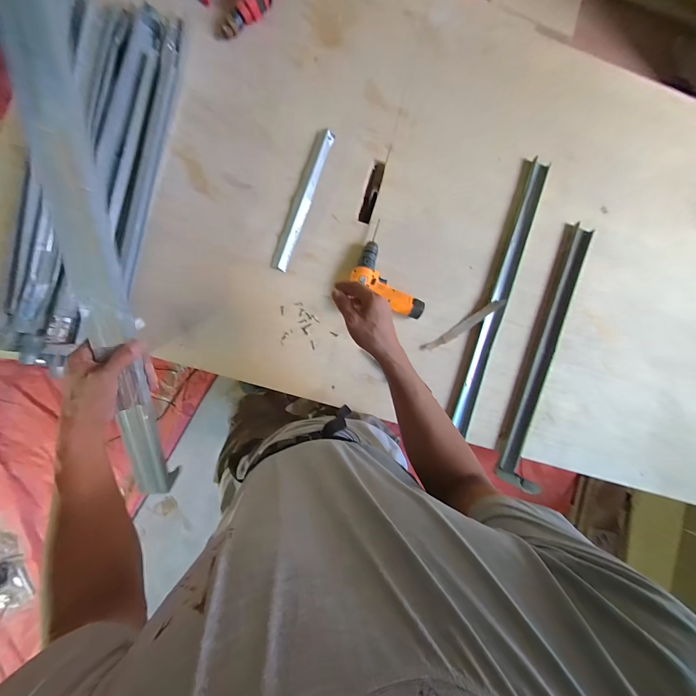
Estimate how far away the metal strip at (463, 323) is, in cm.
79.8
